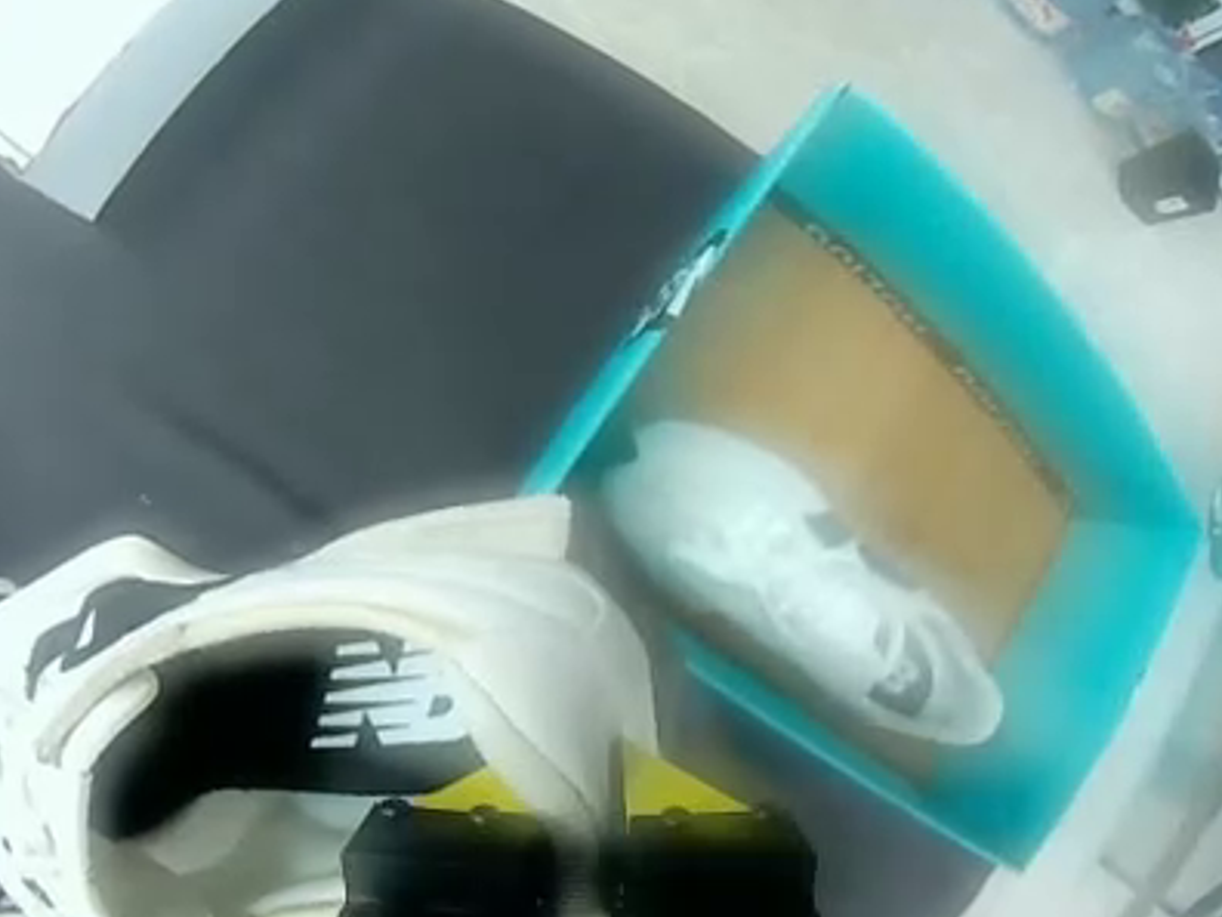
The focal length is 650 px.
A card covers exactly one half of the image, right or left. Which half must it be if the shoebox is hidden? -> right
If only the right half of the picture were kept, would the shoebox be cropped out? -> no
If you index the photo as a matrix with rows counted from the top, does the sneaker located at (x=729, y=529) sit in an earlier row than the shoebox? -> no
